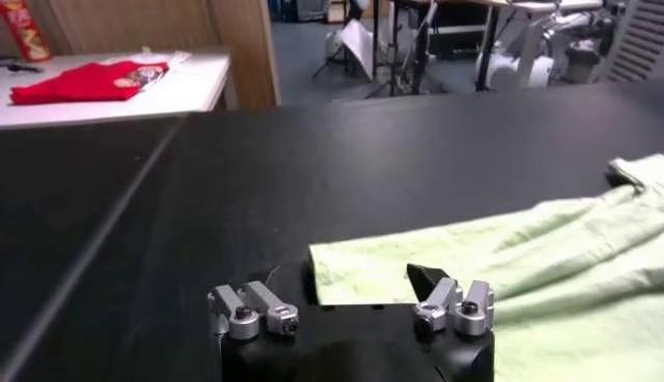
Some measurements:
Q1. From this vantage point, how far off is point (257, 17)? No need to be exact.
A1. It's roughly 94 centimetres from the lens.

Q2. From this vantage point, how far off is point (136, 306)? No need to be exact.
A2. It's roughly 29 centimetres from the lens.

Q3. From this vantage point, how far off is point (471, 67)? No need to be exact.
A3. It's roughly 344 centimetres from the lens.

